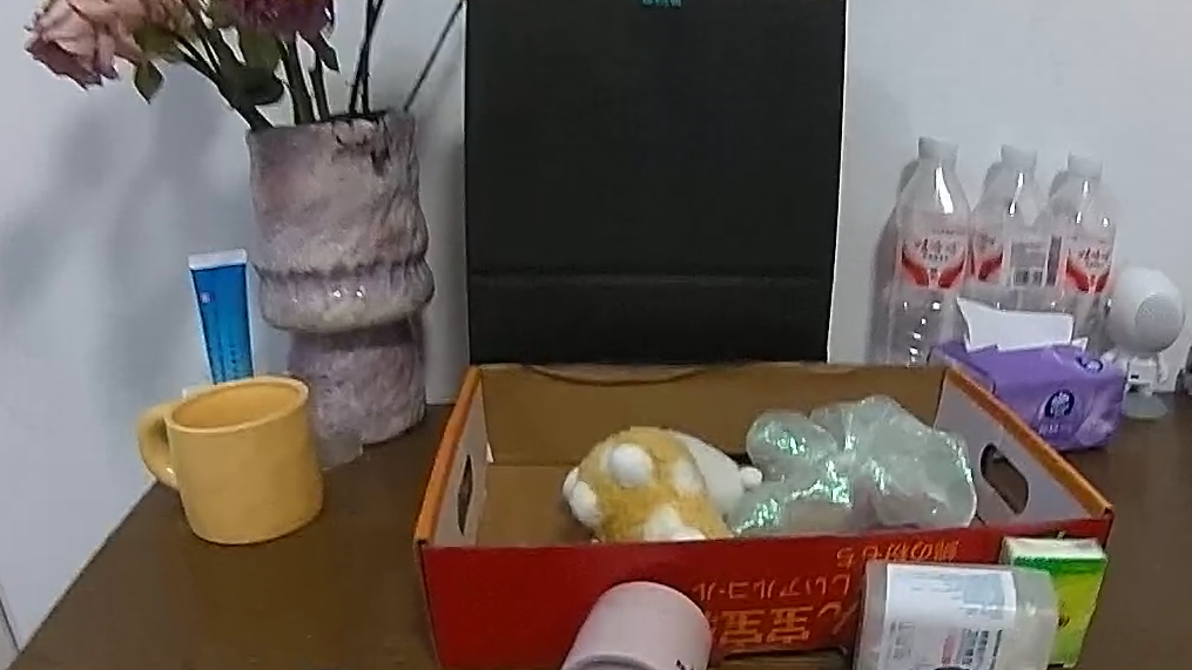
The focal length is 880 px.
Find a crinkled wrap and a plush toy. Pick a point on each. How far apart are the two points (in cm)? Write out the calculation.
Crinkled wrap: pixel (850, 473), depth: about 45.1 cm
Plush toy: pixel (651, 485), depth: about 42.0 cm
Offset across the image: about 10.5 cm
Depth offset = 45.1 - 42.0 = 3.1 cm
Straight-line distance = sqrt(offset across the image^2 + depth offset^2) = sqrt(10.5^2 + 3.1^2) = 10.9 cm
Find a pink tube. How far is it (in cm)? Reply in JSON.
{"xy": [633, 655], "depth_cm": 32.8}
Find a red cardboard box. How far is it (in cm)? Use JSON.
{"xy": [768, 602], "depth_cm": 39.0}
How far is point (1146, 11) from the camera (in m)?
0.639
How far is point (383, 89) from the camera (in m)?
0.635
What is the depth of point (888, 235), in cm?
71.9
